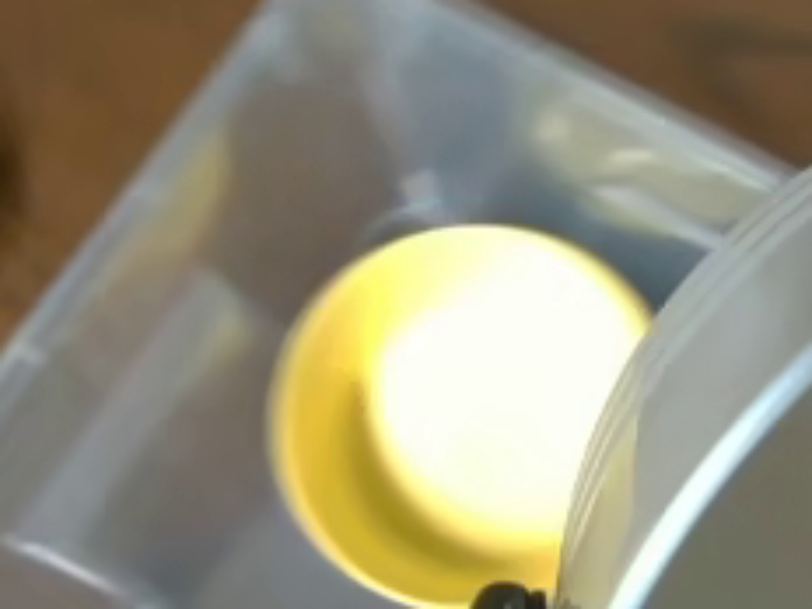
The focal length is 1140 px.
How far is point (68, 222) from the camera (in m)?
0.446
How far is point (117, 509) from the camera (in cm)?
34.0
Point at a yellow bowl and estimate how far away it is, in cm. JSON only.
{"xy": [456, 351], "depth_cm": 37.9}
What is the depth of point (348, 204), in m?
0.370
